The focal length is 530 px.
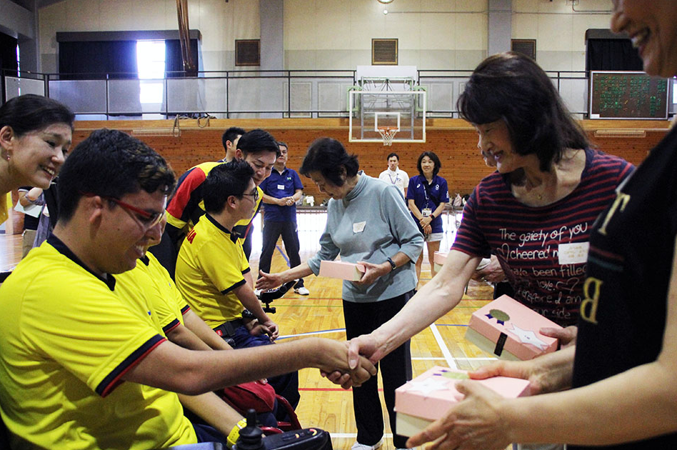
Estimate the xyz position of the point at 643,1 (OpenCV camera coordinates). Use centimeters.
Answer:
(42, -31, 73)

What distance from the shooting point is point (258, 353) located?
1.37 meters

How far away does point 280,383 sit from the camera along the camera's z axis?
2.40 metres

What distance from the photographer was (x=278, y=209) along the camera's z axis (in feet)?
21.8

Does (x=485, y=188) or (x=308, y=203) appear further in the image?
(x=308, y=203)

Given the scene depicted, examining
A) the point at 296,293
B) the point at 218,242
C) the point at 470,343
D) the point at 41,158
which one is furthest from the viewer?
the point at 296,293

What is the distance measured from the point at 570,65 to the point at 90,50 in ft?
40.9

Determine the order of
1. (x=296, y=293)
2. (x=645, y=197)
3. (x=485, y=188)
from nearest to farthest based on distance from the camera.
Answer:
(x=645, y=197)
(x=485, y=188)
(x=296, y=293)

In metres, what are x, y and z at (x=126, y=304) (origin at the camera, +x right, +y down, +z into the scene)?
(-0.55, 0.21, 1.38)

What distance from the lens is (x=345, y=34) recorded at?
44.4 ft

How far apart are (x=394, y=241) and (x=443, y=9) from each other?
1215 cm

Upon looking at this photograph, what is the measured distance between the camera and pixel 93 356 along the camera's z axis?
1.18 m

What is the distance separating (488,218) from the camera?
1.57m

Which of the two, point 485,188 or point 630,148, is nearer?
point 485,188

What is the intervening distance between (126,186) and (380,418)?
2.10 meters

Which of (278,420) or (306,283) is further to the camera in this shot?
(306,283)

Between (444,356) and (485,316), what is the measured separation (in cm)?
302

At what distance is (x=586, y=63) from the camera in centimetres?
1341

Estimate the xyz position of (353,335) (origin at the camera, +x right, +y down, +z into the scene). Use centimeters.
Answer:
(8, 61, 292)

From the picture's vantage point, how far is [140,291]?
1.58 metres

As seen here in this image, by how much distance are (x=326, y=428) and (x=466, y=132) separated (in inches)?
445

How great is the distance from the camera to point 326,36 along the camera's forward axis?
44.3 feet

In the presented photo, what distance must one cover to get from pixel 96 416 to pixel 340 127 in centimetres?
1140
